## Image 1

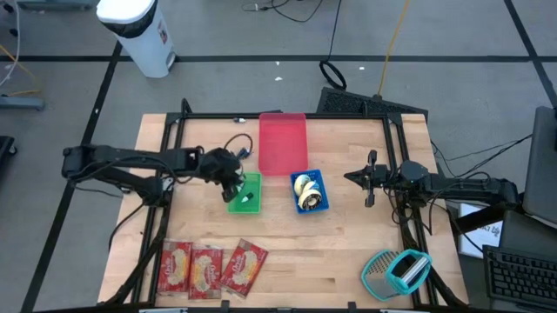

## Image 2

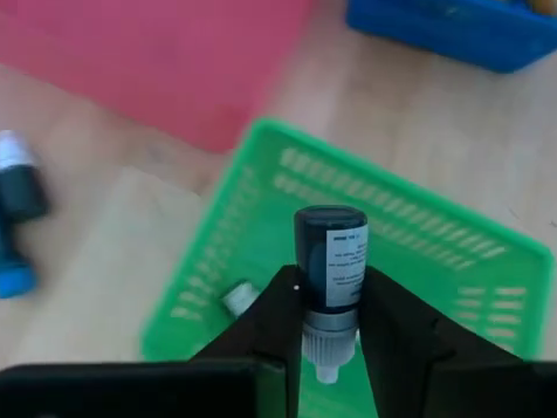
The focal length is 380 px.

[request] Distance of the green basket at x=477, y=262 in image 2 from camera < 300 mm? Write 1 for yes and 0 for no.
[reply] 1
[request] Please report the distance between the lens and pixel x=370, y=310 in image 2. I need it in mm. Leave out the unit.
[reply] 85
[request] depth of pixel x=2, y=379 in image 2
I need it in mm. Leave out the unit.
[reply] 37
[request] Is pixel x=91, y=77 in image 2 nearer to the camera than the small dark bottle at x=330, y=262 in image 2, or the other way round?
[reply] small dark bottle at x=330, y=262 in image 2
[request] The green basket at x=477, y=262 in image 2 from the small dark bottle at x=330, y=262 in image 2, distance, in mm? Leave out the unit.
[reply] 143
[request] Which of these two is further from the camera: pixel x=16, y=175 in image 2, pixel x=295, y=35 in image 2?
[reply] pixel x=295, y=35 in image 2
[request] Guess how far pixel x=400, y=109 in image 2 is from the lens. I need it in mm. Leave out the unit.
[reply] 249
